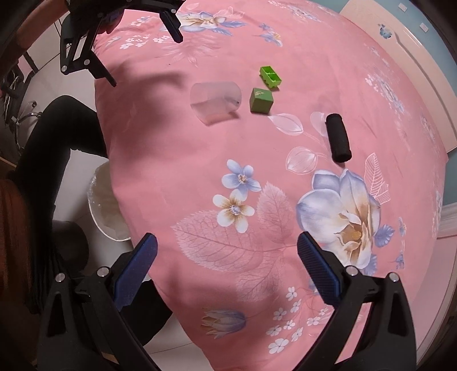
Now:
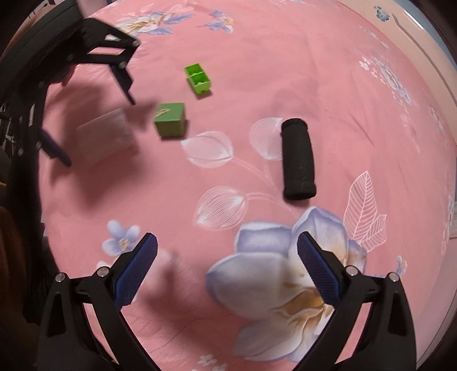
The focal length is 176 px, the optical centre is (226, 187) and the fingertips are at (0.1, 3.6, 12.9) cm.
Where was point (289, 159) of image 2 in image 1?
[335, 136]
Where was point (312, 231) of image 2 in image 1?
[348, 183]
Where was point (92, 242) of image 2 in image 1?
[210, 176]
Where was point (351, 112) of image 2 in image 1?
[362, 115]
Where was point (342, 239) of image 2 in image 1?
[365, 192]
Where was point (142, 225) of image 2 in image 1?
[253, 165]
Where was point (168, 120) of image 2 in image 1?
[266, 99]
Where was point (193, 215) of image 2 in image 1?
[285, 164]
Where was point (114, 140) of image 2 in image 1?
[227, 104]
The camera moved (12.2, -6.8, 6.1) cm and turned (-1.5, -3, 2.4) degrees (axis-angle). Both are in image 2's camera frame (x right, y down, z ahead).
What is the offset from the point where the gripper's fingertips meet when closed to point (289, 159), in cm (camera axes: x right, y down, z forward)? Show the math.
In image 1: (335, 136)
Lens distortion: too large to triangulate
Estimated depth ≈ 16.3 cm
Right of the camera ≈ 6.2 cm
Down from the camera ≈ -2.7 cm
Offset = (right, down, depth) − fingertips = (6.2, -2.7, 16.3) − (0.1, 3.6, 12.9) = (6.1, -6.3, 3.4) cm
If I closed now, would that point be between the fingertips? no
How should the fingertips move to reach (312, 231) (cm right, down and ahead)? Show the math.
In image 1: (348, 183)
Lens distortion: too large to triangulate
Estimated depth ≈ 16.4 cm
Right of the camera ≈ 8.9 cm
Down from the camera ≈ 4.6 cm
Offset = (right, down, depth) − fingertips = (8.9, 4.6, 16.4) − (0.1, 3.6, 12.9) = (8.8, 1.0, 3.5) cm
If I closed now, would that point be between the fingertips? no
